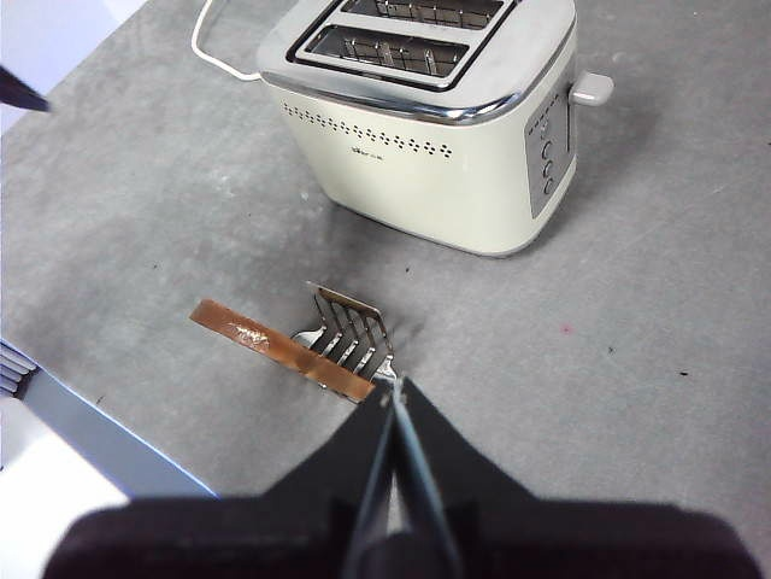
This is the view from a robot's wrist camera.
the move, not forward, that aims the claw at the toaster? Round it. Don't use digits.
one inch right / two inches up
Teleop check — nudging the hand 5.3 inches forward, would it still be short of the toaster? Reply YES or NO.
YES
